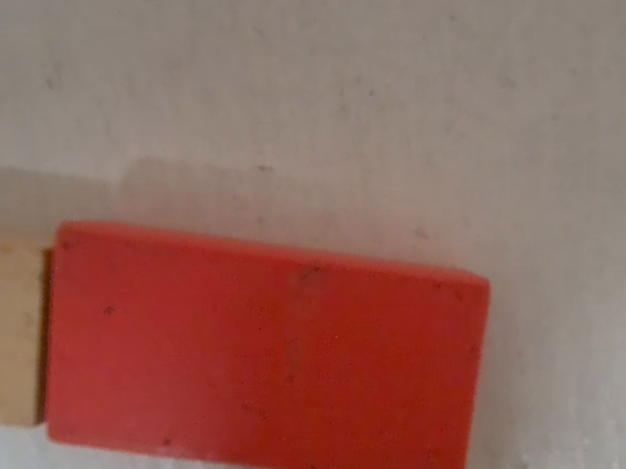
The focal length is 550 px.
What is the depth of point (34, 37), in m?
0.085
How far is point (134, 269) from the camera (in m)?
0.079
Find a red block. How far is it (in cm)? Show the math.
Position in the image: (227, 351)
Edges: (49, 328), (475, 384)
Size in pixels = sqrt((475 - 49)^2 + (384 - 328)^2) = 430 px
Physical size ≈ 6.2 cm
Distance = focal length * physical size / size in pixels = 550 * 6.2 / 430 = 7.9 cm
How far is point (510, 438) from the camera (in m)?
0.098
